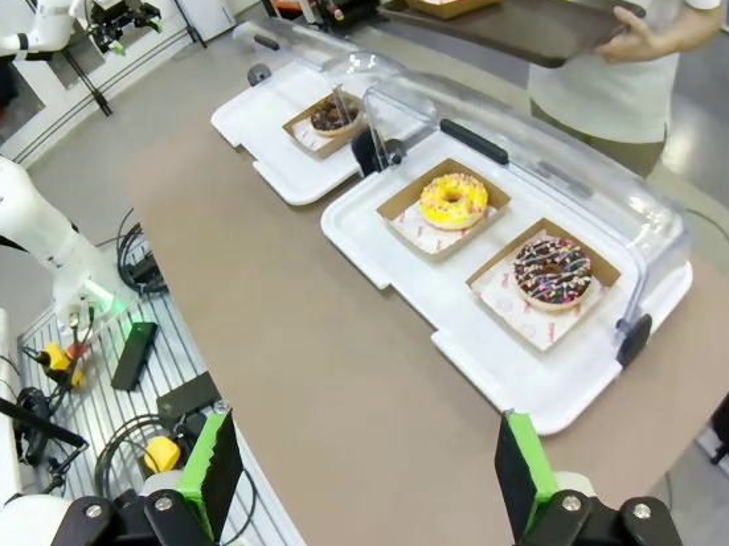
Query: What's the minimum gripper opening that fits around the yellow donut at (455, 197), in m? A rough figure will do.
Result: Best guess: 0.09 meters.
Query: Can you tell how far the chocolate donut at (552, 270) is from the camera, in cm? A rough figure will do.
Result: 52 centimeters from the camera.
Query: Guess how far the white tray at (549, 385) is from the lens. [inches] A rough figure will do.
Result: The camera is 19 inches from the white tray at (549, 385).
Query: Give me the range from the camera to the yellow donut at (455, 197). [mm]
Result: Its depth is about 645 millimeters.
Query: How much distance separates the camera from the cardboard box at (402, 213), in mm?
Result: 673 millimeters or so.
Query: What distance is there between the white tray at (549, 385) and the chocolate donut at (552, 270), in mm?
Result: ~134 millimeters
